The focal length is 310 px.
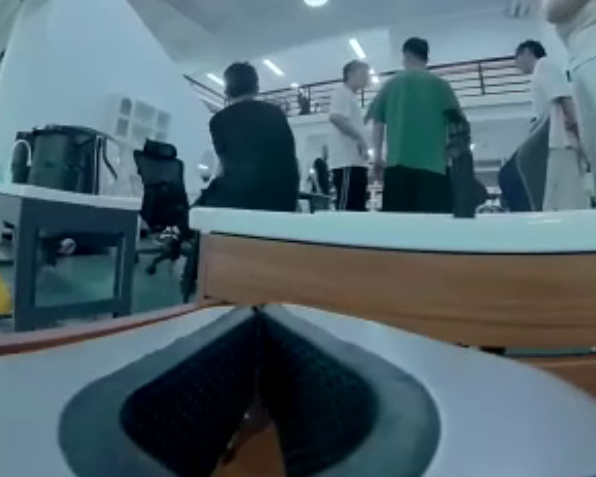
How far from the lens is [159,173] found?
2.428 m

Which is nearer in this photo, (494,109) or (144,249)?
(144,249)

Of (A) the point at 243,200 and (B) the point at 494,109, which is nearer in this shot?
(A) the point at 243,200

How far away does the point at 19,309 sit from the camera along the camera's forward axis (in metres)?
0.663

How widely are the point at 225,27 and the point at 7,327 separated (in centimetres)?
821.1

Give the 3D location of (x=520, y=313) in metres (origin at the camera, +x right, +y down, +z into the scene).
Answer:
(0.168, 0.065, 0.220)

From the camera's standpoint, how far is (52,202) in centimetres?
68.1

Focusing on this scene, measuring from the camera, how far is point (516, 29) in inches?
183.35

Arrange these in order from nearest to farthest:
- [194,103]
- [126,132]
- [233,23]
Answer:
[126,132] → [194,103] → [233,23]

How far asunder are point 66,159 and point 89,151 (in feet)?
0.663

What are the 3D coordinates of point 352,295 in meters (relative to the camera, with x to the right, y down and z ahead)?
(0.047, 0.049, 0.276)

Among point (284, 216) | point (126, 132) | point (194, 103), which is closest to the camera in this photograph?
point (284, 216)

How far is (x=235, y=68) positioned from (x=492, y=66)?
6.038m

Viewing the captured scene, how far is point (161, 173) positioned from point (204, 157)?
9.002 feet

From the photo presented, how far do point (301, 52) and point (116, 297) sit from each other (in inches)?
283.59

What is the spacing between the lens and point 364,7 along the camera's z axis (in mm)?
5541

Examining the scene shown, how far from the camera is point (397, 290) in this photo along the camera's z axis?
25.9 centimetres

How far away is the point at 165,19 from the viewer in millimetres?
5754

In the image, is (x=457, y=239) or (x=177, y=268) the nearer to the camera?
(x=457, y=239)

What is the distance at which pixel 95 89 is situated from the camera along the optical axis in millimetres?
2901

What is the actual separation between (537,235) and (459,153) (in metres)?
0.341

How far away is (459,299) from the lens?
239 mm

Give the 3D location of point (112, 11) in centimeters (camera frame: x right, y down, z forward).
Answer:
(-247.4, -288.2, 286.8)
